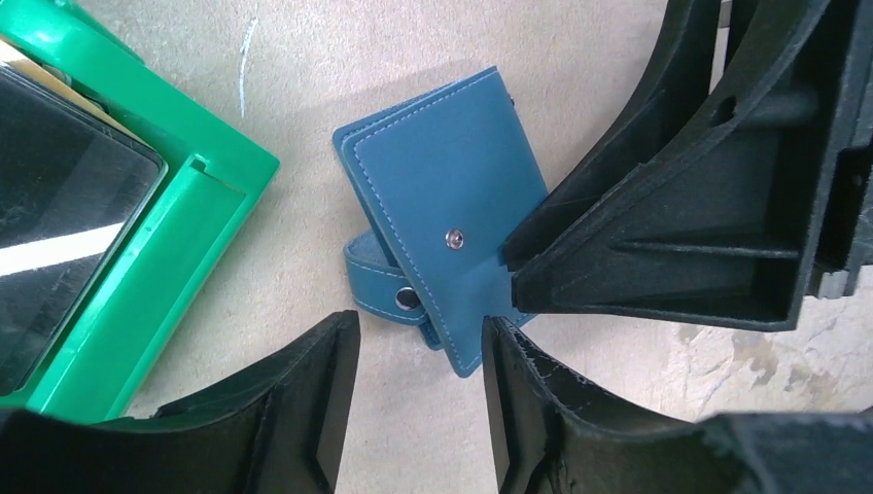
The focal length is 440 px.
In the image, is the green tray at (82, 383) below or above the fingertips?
below
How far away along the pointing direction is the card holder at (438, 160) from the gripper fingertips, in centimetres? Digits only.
5.4
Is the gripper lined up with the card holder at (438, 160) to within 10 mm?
no
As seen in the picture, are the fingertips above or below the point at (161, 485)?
above
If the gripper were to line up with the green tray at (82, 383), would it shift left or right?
left
